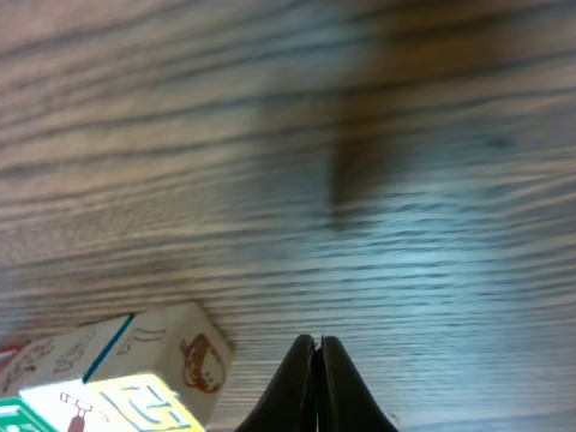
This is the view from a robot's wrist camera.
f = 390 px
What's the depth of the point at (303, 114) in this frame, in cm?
10 centimetres
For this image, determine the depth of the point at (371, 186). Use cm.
10 centimetres
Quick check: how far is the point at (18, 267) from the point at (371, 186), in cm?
13 centimetres
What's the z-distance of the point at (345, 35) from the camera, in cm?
8 centimetres
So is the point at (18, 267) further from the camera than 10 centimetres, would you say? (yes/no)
yes
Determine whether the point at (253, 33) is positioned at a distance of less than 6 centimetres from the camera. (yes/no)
no
